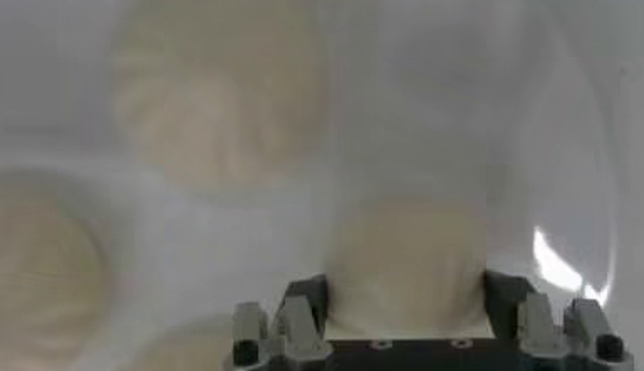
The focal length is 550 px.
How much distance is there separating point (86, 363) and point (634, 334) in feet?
0.84

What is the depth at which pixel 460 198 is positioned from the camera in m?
0.24

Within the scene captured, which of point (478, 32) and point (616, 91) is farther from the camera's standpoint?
point (616, 91)

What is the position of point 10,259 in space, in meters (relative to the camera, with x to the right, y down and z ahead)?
(-0.126, 0.030, 0.241)

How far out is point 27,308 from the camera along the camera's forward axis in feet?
0.73

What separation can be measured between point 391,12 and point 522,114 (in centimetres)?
7.2

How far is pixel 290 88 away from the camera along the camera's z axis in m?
0.23

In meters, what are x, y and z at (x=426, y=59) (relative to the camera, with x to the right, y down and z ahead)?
(0.045, -0.053, 0.228)

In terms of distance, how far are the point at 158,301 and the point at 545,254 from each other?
0.562ft

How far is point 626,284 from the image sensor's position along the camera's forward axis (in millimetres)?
266

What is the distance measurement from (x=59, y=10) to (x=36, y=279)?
0.10 m

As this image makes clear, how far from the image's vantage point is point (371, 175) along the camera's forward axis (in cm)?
23.8

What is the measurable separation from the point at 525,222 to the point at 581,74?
0.247 ft

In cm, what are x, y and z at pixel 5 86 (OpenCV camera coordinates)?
(-11.5, -3.6, 21.3)

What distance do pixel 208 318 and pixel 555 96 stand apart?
0.17m

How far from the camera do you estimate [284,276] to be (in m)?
0.24

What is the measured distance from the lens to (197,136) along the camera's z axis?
0.22 metres

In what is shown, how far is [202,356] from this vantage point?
0.828 ft

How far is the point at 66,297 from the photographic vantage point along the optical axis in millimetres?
222
